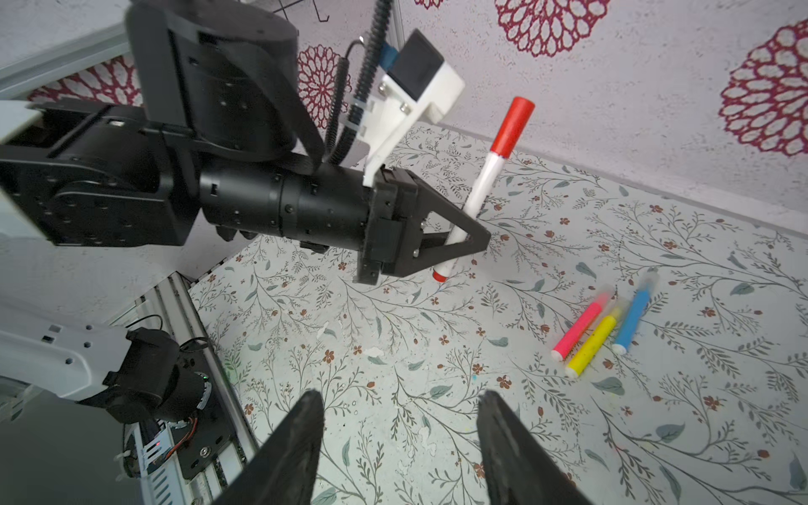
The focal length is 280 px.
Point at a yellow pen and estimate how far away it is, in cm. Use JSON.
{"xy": [590, 348], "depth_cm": 35.8}
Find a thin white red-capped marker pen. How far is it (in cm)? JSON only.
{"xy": [520, 111], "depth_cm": 19.7}
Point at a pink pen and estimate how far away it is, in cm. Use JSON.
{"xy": [596, 307], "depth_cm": 39.0}
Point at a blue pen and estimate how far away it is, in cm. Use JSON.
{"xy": [649, 279], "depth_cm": 40.1}
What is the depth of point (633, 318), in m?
0.370
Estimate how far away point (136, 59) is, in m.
0.127
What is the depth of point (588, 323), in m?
0.381
